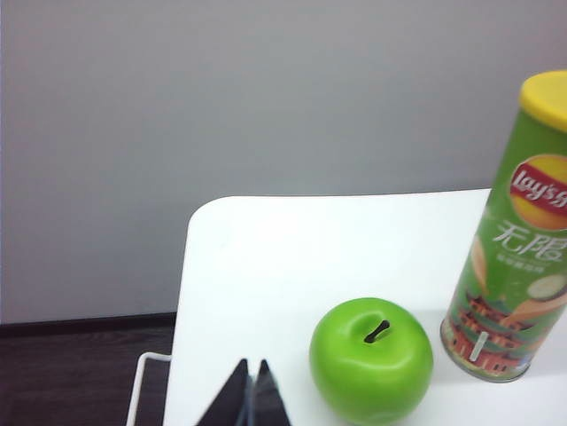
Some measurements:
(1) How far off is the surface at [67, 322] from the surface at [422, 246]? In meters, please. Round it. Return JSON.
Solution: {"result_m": 1.06}
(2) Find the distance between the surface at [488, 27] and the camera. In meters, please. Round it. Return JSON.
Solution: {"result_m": 0.72}
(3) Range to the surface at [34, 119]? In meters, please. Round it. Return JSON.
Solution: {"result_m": 0.74}
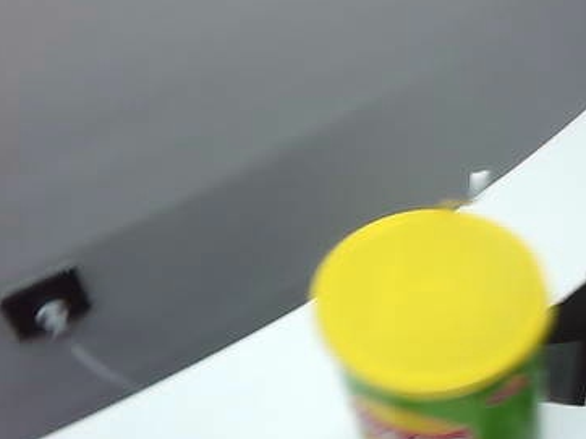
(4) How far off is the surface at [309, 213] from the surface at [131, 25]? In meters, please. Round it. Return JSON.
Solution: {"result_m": 0.41}
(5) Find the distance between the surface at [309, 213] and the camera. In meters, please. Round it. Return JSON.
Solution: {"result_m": 1.04}
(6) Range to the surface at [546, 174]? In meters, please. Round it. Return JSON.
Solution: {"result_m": 0.57}
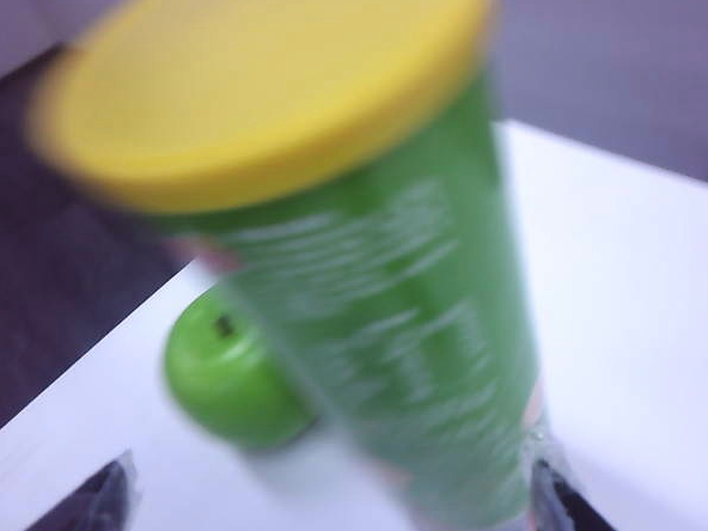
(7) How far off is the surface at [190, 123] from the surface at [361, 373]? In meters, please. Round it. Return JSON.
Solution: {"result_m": 0.05}
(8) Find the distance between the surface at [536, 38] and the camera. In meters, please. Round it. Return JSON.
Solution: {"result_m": 0.73}
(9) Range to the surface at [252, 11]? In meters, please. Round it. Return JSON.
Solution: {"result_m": 0.09}
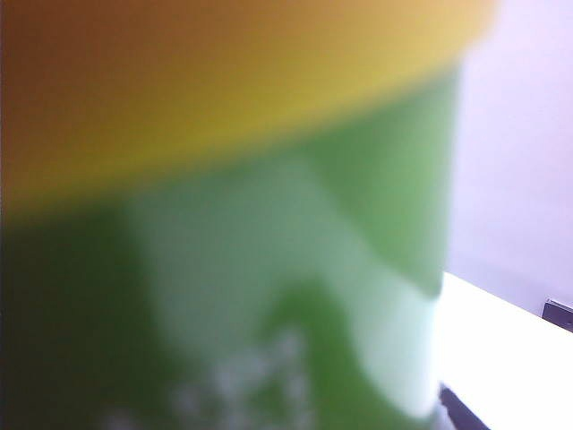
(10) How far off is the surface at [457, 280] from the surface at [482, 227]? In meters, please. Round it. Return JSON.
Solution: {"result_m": 0.41}
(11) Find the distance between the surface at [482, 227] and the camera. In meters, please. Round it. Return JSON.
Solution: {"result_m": 0.67}
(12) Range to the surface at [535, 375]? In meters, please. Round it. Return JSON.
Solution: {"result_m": 0.23}
